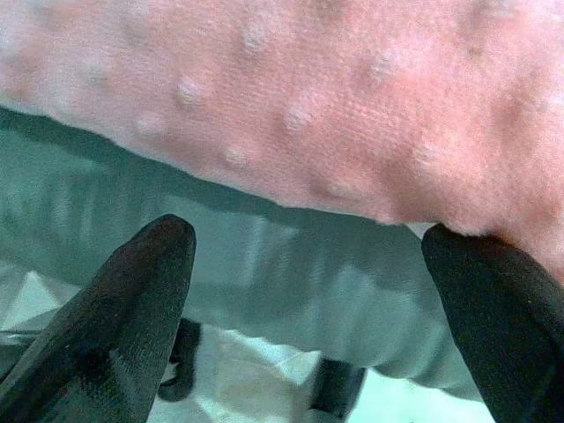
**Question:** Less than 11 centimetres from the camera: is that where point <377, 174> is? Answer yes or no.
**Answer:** yes

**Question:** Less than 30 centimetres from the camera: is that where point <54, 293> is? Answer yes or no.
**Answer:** no

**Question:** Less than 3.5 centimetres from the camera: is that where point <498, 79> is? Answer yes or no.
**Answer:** no

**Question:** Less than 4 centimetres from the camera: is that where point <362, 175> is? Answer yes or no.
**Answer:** no

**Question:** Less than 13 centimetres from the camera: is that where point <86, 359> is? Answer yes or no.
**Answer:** yes

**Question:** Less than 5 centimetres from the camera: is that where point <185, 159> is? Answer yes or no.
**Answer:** no

